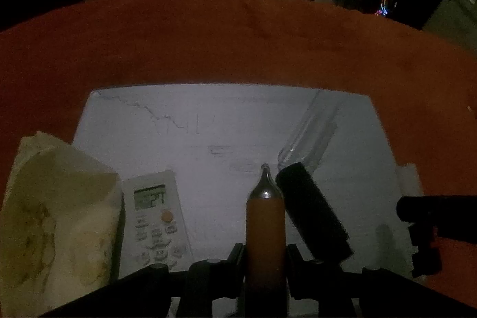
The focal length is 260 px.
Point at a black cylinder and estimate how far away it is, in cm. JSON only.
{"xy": [311, 212], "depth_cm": 20.4}
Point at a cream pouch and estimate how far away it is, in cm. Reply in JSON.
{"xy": [52, 226], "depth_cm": 13.4}
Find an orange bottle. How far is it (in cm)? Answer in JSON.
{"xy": [265, 226], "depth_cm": 13.2}
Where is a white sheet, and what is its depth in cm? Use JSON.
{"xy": [214, 131], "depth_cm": 24.0}
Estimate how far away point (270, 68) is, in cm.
33.7
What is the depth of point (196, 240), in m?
0.193
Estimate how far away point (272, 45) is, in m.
0.361
